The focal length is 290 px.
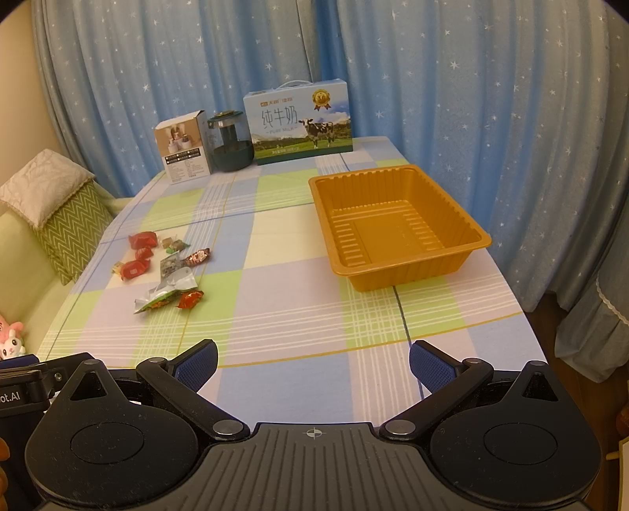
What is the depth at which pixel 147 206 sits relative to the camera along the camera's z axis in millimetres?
705

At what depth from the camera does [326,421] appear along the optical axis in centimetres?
26.9

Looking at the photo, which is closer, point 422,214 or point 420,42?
point 422,214

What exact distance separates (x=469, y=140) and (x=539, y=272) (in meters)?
0.65

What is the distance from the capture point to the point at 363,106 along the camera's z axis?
0.84m

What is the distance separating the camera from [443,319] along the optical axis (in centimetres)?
33.8

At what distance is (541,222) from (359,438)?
1.25 m

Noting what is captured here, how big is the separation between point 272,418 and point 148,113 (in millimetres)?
1293

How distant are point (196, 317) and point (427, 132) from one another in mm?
897

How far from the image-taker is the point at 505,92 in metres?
0.70

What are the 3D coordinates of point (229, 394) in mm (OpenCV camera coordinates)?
(-93, 137, 303)

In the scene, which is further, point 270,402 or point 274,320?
point 274,320

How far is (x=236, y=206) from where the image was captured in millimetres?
617

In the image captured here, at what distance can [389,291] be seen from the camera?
1.272 feet

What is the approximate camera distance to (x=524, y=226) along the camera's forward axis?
981 millimetres

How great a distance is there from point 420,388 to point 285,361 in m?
0.15

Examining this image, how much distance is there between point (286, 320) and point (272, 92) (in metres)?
0.60

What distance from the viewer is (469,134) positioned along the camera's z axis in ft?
2.64

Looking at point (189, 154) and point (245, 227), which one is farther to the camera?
point (189, 154)

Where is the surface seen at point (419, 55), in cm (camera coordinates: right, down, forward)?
(32.7, -66.4, 68.4)

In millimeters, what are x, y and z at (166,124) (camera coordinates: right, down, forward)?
(-413, -414, 685)

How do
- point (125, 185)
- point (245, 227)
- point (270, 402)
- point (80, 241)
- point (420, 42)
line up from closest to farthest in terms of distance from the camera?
point (270, 402), point (245, 227), point (420, 42), point (80, 241), point (125, 185)

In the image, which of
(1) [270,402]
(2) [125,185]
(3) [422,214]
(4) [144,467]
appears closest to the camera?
(4) [144,467]
